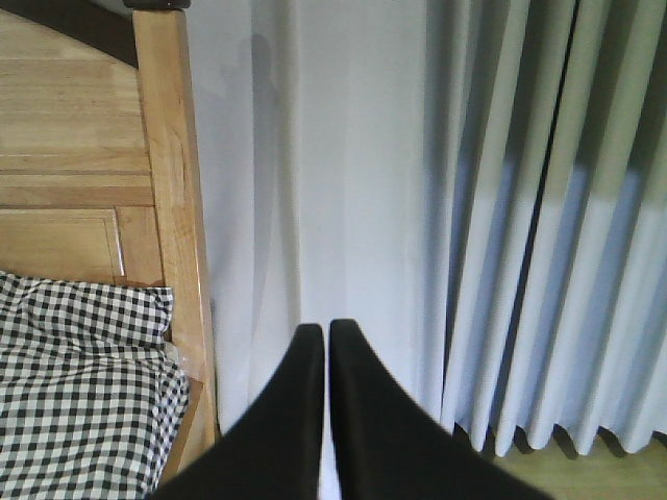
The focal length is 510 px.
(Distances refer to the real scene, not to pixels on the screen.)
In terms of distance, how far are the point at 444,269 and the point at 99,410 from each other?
2.255 ft

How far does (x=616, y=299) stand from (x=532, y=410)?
1.142 ft

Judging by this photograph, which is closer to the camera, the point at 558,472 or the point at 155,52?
the point at 155,52

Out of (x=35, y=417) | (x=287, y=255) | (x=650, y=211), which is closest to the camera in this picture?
(x=35, y=417)

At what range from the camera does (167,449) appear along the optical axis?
2.466 ft

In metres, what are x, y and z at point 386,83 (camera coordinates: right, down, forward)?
(0.108, -0.244, 0.882)

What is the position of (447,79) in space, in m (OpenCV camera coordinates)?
(0.228, -0.270, 0.948)

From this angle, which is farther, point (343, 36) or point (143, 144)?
point (343, 36)

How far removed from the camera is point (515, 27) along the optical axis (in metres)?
0.908

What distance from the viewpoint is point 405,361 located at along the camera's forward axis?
1012 mm

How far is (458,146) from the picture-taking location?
3.188 ft

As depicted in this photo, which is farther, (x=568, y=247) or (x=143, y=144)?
(x=568, y=247)

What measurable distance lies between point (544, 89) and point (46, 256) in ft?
3.012

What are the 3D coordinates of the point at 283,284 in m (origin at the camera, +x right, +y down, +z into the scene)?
(-0.072, 0.107, 0.963)

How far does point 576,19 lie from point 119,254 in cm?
88.0

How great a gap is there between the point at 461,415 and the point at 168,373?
0.788 m

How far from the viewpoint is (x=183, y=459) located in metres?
0.807

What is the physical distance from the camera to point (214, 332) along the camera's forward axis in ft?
3.224

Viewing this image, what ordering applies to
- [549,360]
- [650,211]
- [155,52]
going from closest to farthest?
1. [155,52]
2. [650,211]
3. [549,360]

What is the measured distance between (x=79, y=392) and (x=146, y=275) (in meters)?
0.226

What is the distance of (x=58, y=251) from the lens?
85.4cm

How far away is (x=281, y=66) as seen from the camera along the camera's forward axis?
0.859 m

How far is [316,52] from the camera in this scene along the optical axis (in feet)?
2.805
